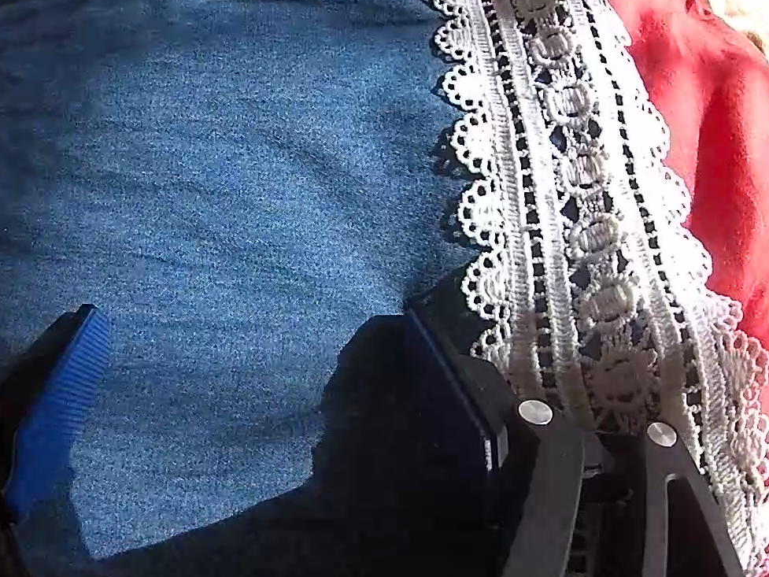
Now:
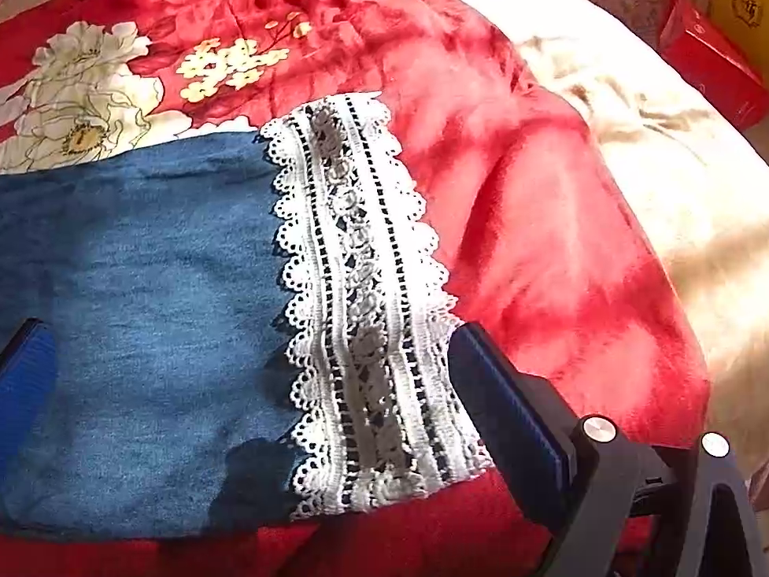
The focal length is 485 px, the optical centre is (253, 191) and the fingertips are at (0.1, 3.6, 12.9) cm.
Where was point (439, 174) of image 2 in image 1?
[657, 90]
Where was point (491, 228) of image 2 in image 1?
[744, 193]
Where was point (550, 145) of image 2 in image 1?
[760, 93]
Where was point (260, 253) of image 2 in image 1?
[418, 163]
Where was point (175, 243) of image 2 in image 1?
[261, 112]
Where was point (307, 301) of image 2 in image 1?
[500, 268]
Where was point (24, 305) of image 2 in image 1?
out of view
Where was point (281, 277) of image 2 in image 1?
[453, 215]
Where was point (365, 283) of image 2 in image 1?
[603, 258]
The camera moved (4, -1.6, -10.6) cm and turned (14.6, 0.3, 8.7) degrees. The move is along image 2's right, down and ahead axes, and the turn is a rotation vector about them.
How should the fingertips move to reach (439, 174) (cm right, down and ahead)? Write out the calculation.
Match in image 1: (657, 90)
Lens distortion: too large to triangulate
Depth by eye ≈ 23.7 cm
Right of the camera ≈ 9.6 cm
Down from the camera ≈ -0.9 cm
Offset = (right, down, depth) - fingertips = (9.6, -0.9, 23.7) - (0.1, 3.6, 12.9) = (9.5, -4.5, 10.8) cm
Would the fingertips close on that exact spot? no
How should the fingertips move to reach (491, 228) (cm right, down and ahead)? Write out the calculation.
Match in image 1: (744, 193)
Lens distortion: too large to triangulate
Depth by eye ≈ 19.2 cm
Right of the camera ≈ 10.4 cm
Down from the camera ≈ 1.6 cm
Offset = (right, down, depth) - fingertips = (10.4, 1.6, 19.2) - (0.1, 3.6, 12.9) = (10.3, -2.0, 6.3) cm
Would the fingertips close on that exact spot? no
